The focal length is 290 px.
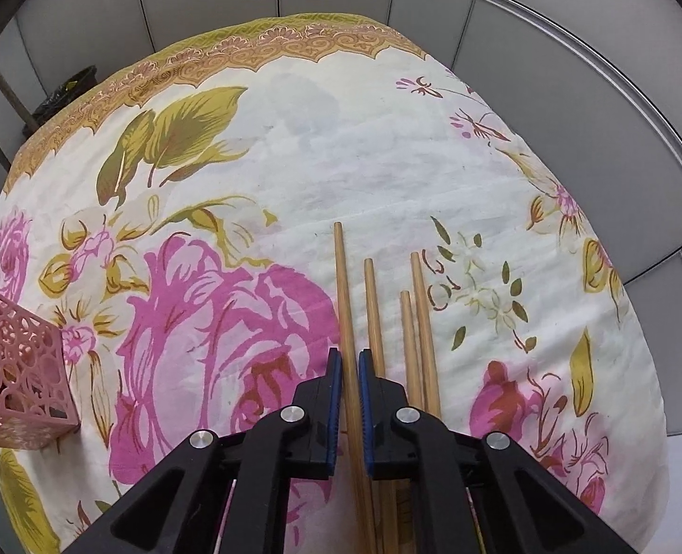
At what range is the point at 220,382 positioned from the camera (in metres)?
0.119

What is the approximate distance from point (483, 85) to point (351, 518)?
0.879 metres

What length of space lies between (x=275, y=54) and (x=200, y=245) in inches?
9.49

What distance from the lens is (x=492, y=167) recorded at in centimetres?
18.4

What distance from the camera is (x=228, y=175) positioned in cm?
16.8

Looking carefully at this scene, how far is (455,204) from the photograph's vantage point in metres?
0.166

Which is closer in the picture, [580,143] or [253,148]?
[253,148]

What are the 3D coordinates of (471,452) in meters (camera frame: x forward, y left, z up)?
(0.064, -0.036, -0.048)

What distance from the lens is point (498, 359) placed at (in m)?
0.127

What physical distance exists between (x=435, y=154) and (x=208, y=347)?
18.6 cm

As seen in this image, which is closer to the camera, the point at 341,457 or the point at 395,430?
the point at 395,430

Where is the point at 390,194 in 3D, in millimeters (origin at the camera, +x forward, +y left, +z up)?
(167, -29, 49)

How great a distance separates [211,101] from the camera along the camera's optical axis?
0.666ft

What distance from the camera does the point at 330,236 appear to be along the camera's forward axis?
0.502 feet

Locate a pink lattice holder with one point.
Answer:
(19, 376)

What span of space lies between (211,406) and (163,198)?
0.437 feet

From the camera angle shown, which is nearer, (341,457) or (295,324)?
(341,457)

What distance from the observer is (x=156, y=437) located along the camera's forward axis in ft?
0.343

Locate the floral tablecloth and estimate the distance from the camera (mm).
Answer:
[304,144], 181 mm
